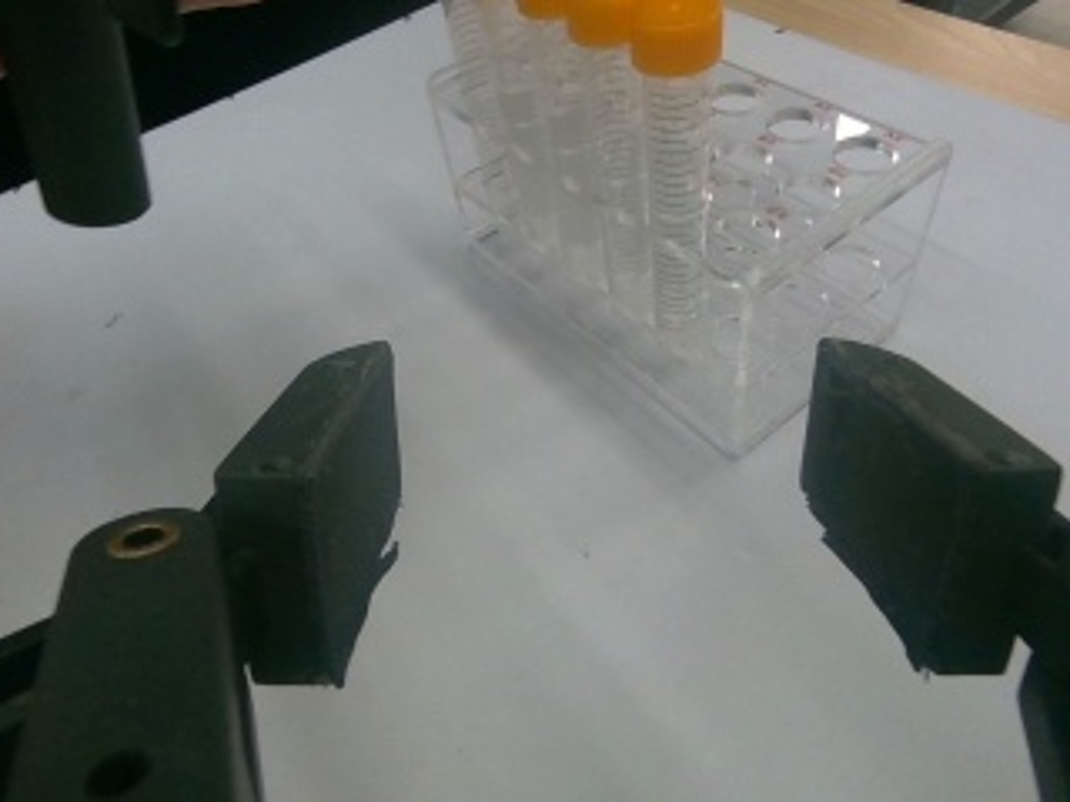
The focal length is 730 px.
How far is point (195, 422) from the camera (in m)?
0.27
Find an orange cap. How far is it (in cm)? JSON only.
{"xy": [677, 35], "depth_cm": 16.0}
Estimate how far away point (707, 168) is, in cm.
19.2
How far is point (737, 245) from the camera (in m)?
0.19
